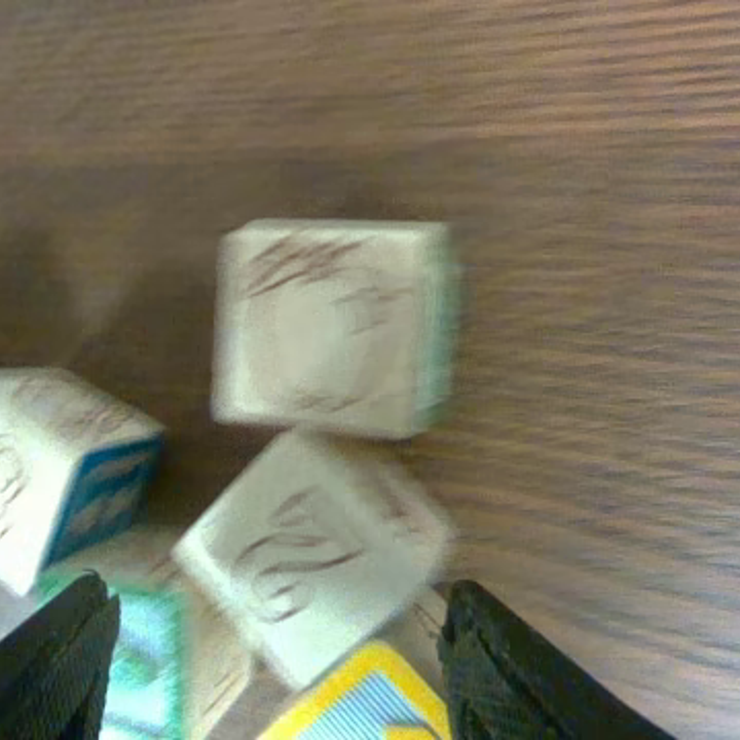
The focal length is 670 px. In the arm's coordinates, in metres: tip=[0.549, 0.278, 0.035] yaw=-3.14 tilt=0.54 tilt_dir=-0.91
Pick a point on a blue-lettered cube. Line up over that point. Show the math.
Blue-lettered cube: at (44, 453)
Spot straight below the gripper: (290, 594)
Offset right in the picture ≈ -0.045 m
Offset up in the picture ≈ 0.019 m
Picture right, in the arm's axes = (cos(yaw), sin(yaw)) = (cos(-3.14), sin(-3.14)) = (-1.000, -0.002)
Picture up, in the arm's axes = (-sin(yaw), cos(yaw)) = (0.002, -1.000)
Move = offset right * picture right + offset up * picture up = -0.045 * (-1.000, -0.002) + 0.019 * (0.002, -1.000) = (0.045, -0.019) m
Goal = tip + move = (0.549, 0.278) + (0.045, -0.019) = (0.594, 0.259) m
Distance to move = sqrt(0.045^2 + (-0.019)^2) = 0.049 m
Lined up already (within 0.02 m)? 0.049 >= 0.02, so no
